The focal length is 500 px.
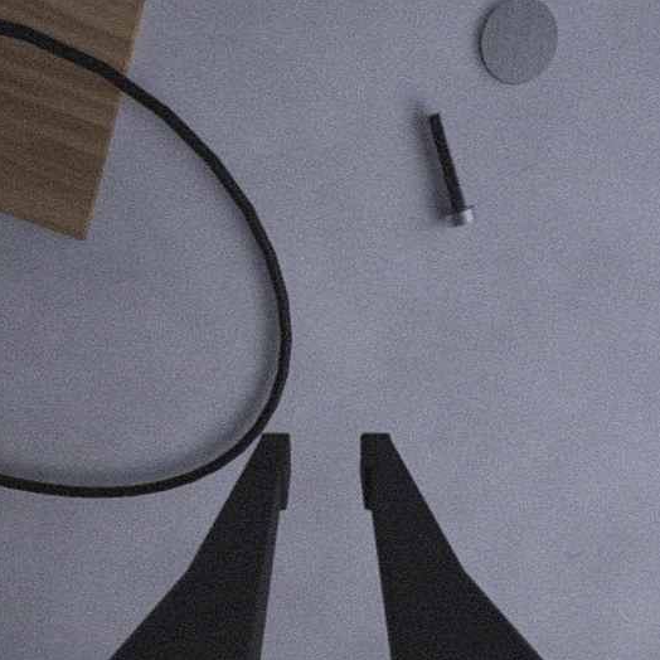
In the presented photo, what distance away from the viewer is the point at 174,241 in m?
0.162

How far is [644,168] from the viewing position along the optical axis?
162 mm

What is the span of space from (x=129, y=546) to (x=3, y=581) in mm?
52

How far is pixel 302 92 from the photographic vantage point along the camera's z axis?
5.97 inches

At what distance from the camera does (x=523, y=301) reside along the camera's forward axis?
173 millimetres

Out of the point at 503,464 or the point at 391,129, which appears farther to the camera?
the point at 503,464

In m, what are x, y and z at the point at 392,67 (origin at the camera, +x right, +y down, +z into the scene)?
(0.019, -0.078, 0.151)

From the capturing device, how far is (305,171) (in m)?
0.158

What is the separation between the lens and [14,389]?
174mm

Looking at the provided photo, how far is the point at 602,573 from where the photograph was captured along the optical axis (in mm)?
207

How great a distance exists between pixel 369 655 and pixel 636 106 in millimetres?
229

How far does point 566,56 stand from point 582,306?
7.9 cm

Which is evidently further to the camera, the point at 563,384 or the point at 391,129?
the point at 563,384

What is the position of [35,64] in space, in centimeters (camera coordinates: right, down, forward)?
(-8.4, -7.6, 14.4)

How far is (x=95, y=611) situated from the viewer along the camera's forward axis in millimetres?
202

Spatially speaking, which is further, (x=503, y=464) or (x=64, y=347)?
(x=503, y=464)

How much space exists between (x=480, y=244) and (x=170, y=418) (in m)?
0.123
